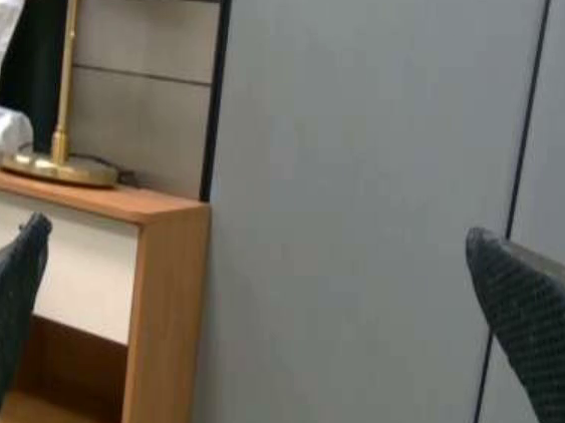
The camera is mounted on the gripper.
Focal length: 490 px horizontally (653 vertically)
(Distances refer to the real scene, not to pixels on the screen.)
point-to-point distance the spot at pixel (x=317, y=270)–the spot at pixel (x=305, y=105): 0.227 metres.
point-to-point distance the spot at pixel (x=209, y=140)–the spot at pixel (x=119, y=325): 0.359 metres.
point-to-point distance the spot at pixel (x=448, y=228)–the spot at pixel (x=10, y=224): 0.717 metres.
shallower of the spot at pixel (x=209, y=140) and the spot at pixel (x=10, y=224): The spot at pixel (x=10, y=224).
sensor-to-spot at pixel (x=448, y=228) distance: 0.877 metres.
the spot at pixel (x=305, y=105) vs the spot at pixel (x=119, y=325) nearer camera: The spot at pixel (x=119, y=325).
